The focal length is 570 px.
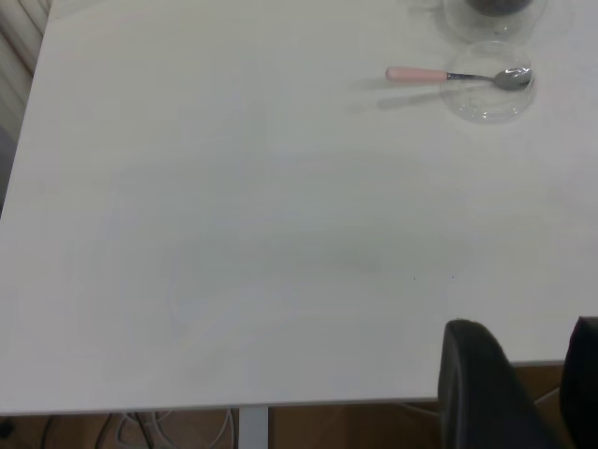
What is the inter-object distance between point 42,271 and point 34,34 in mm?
294

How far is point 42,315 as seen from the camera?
0.50 metres

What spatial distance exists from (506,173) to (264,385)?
284 millimetres

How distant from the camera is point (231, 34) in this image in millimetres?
617

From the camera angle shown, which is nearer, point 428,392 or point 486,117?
point 428,392

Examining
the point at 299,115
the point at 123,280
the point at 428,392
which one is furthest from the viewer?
the point at 299,115

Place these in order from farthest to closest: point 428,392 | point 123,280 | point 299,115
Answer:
point 299,115, point 123,280, point 428,392

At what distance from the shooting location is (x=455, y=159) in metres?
0.53

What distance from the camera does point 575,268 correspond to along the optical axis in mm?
479

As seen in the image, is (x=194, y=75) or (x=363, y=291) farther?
(x=194, y=75)

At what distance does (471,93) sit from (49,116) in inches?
16.72

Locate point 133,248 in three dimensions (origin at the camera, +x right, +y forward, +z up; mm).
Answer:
(-156, 521, -16)

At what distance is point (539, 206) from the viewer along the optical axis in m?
0.51

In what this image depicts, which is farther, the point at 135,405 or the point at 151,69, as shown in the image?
the point at 151,69

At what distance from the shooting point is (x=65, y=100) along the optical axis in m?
0.60

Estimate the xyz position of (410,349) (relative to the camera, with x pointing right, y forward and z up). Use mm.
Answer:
(85, 462, -95)

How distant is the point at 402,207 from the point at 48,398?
0.34 m

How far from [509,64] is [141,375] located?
44.8 centimetres

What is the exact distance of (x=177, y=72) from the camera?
60.1cm

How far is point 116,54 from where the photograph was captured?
618 millimetres

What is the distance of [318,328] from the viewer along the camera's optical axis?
47.6 centimetres

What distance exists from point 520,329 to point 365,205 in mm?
166

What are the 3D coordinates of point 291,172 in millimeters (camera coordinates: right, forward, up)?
(-14, 540, 55)
